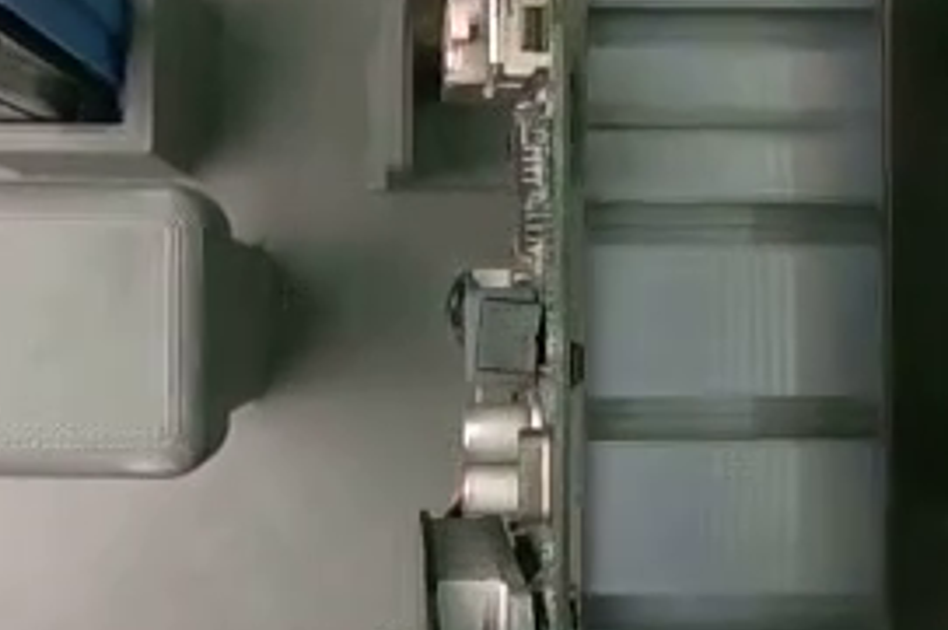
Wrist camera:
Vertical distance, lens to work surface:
27.9 centimetres
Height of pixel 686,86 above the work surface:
0.0 centimetres
